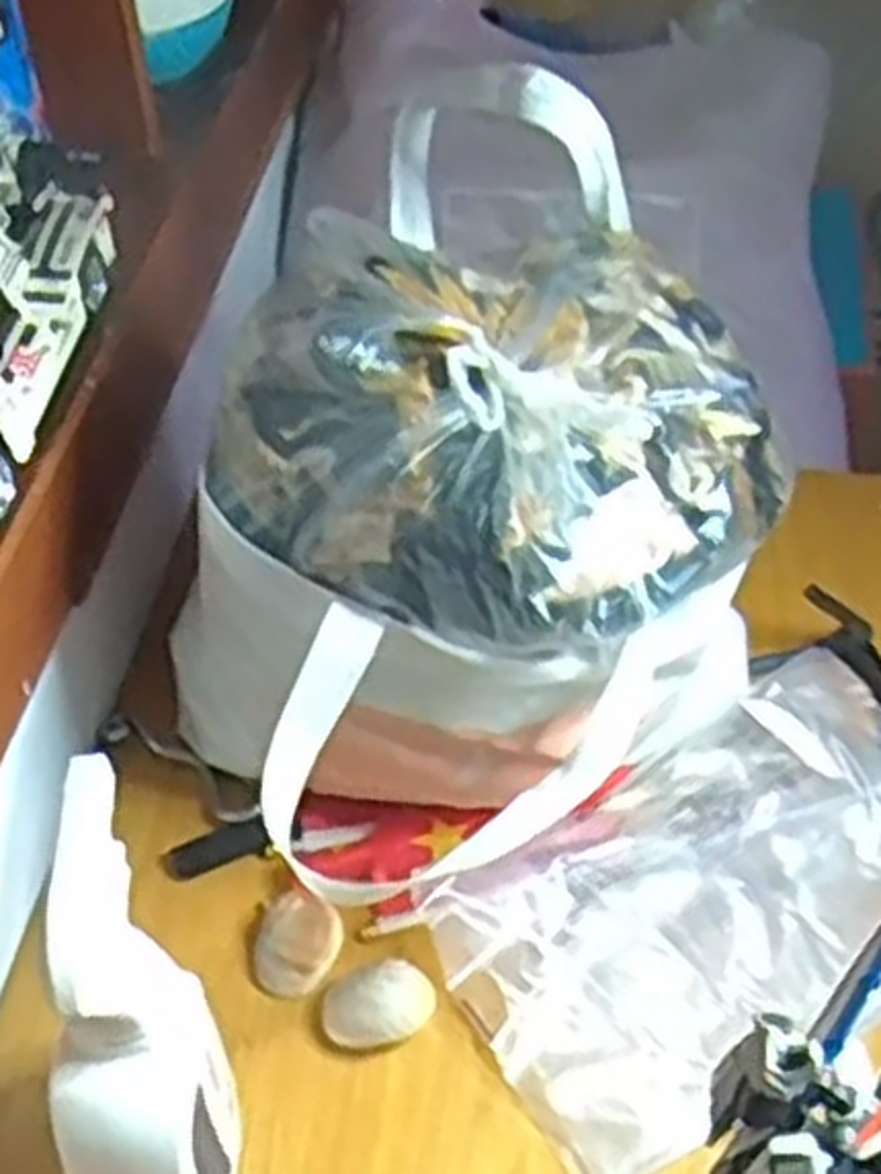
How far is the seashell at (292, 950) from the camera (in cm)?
72.8
